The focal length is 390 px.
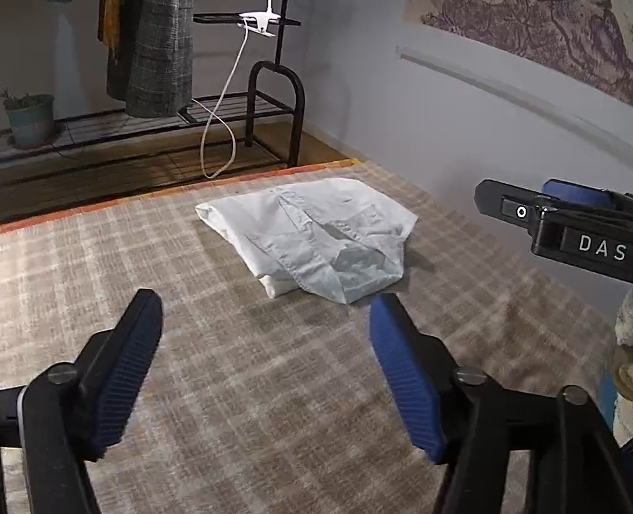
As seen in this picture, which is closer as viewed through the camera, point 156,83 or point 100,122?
point 156,83

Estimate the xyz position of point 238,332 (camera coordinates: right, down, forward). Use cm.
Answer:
(-7.8, 8.0, 39.1)

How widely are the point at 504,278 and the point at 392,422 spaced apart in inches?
12.79

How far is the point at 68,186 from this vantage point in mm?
1043

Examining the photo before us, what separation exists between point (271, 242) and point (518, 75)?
2.966 ft

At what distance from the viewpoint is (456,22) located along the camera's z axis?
966mm

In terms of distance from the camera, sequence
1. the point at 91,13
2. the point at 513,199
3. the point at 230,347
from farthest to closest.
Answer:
the point at 91,13 > the point at 230,347 > the point at 513,199

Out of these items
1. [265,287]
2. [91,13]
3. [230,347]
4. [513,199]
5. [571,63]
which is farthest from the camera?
[91,13]

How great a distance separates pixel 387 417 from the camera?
0.34 m

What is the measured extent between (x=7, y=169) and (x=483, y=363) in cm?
148.4

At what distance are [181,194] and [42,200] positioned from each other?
72.9cm

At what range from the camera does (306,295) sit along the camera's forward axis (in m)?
0.45

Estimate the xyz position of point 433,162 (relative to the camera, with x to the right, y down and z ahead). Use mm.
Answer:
(412, -313, 1268)

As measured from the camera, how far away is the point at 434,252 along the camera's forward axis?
1.886ft

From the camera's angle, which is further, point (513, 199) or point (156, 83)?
point (156, 83)

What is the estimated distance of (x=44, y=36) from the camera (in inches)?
35.82

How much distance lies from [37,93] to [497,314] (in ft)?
4.89

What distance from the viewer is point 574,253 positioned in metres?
0.14

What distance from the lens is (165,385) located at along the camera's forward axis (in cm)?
32.7

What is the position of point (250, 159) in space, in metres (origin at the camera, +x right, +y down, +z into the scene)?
(-0.244, -0.363, 1.386)

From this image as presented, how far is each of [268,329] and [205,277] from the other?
0.10 m

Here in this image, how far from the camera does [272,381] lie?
0.35 metres
